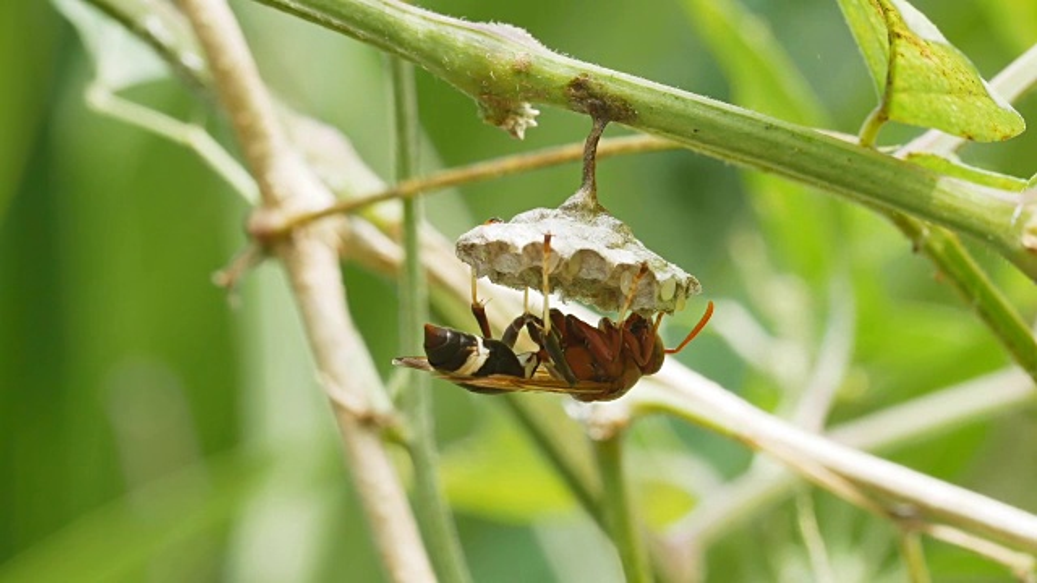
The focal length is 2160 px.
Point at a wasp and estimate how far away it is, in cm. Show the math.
Pixel: (554, 350)
Endpoints: (392, 363), (700, 331)
Size in the image = sqrt((700 - 392)**2 + (363 - 331)**2) = 310 px
Actual size ~ 2.0 cm
Depth = focal length * actual size / size in the image = 2160 * 2.0 / 310 = 13.9 cm
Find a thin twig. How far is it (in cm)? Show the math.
Pixel: (486, 174)
Endpoints: (285, 219), (678, 144)
Size in the image = sqrt((678 - 285)**2 + (219 - 144)**2) = 400 px
Actual size ~ 2.7 cm
Depth = focal length * actual size / size in the image = 2160 * 2.7 / 400 = 14.6 cm
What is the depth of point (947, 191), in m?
0.113
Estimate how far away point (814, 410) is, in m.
0.189
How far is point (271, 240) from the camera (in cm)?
16.7
